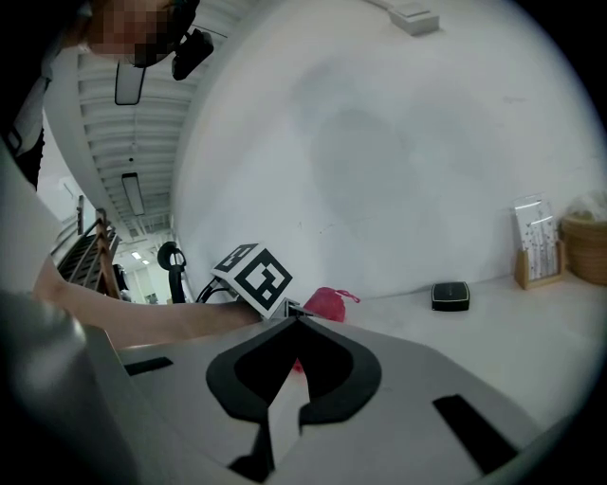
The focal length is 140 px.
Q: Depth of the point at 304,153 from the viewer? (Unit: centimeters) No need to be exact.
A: 33 cm from the camera.
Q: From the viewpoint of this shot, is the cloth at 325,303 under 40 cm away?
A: yes
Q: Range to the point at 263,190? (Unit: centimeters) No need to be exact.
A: It's roughly 45 cm from the lens.
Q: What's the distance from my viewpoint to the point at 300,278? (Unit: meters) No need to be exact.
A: Roughly 0.44 m.
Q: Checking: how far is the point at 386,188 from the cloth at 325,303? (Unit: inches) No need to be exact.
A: Around 10 in.
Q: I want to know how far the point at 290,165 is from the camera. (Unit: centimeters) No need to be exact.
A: Roughly 36 cm from the viewpoint.
